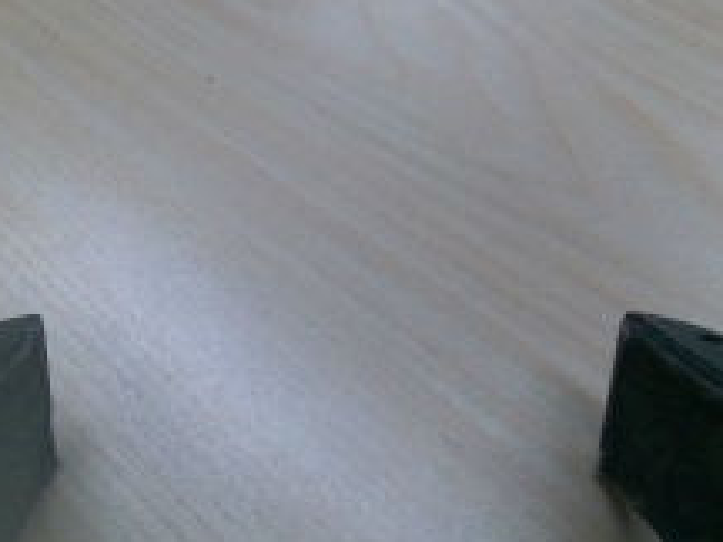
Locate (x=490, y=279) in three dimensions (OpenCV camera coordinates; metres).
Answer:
(0.021, 0.002, 0.123)

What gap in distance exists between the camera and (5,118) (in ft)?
0.428

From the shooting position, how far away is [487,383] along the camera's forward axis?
4.43 inches

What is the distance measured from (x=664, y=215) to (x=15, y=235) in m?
0.111

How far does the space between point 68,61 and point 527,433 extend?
0.358ft

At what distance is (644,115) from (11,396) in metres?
0.122

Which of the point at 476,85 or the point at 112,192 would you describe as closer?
the point at 112,192

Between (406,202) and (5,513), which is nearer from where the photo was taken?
(5,513)

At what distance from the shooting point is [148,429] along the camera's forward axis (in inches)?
4.03

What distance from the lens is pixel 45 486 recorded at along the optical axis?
0.316 feet

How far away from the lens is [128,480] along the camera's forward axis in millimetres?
98

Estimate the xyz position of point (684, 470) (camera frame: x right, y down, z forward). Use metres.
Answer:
(0.033, 0.021, 0.080)

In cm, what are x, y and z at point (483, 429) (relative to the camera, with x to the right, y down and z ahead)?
(1.8, 2.3, 10.9)

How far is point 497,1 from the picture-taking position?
15.9 cm

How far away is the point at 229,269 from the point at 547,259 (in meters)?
0.053

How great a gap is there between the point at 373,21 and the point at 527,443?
0.090 metres

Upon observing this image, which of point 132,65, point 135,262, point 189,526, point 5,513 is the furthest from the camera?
point 132,65

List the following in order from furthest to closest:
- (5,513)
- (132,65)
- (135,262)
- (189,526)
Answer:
(132,65)
(135,262)
(189,526)
(5,513)

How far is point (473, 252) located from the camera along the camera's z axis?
12.5cm

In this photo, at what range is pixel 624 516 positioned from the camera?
4.10 inches

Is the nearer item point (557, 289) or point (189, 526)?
point (189, 526)

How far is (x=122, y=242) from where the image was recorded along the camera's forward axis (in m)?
0.119
